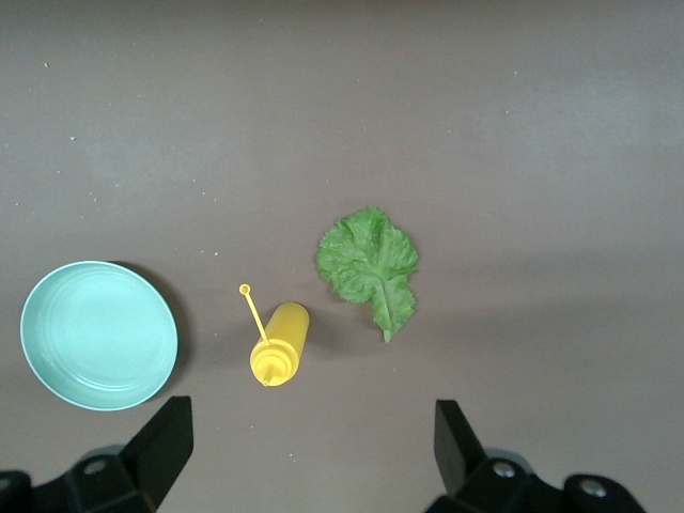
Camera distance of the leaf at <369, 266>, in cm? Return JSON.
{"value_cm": 52.2}

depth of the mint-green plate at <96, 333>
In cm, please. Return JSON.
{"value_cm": 54.2}

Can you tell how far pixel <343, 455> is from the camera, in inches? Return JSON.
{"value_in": 22.6}

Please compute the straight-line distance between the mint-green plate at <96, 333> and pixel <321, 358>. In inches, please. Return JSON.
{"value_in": 11.7}

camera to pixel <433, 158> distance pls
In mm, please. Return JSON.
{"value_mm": 510}

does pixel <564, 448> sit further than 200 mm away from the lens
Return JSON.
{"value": true}

